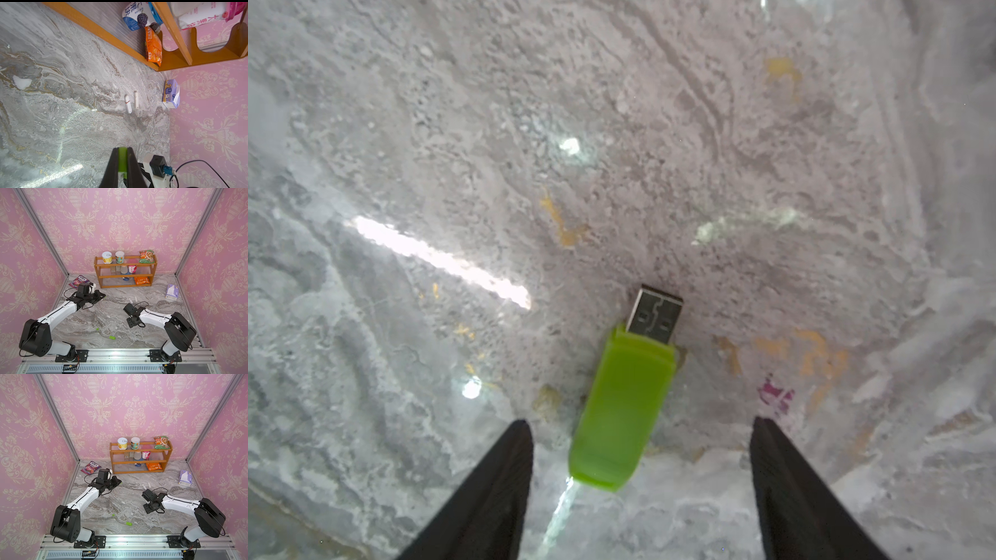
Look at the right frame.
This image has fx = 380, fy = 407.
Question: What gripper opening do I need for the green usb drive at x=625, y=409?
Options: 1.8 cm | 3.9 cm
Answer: 1.8 cm

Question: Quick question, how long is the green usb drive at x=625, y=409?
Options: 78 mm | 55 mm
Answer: 55 mm

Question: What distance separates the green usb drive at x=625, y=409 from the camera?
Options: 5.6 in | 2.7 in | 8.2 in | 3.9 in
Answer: 3.9 in

